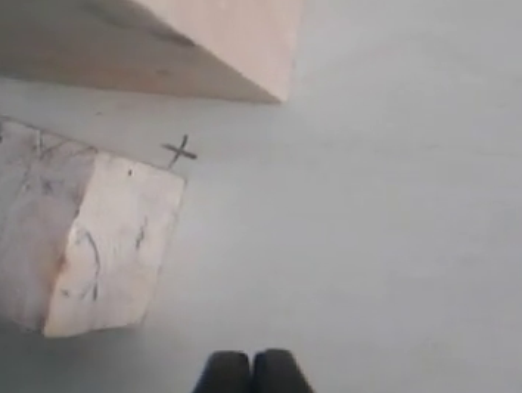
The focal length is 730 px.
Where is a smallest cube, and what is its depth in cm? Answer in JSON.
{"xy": [46, 232], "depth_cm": 14.7}
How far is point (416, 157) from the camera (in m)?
0.160
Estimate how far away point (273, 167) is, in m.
0.173
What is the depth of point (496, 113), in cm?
15.5
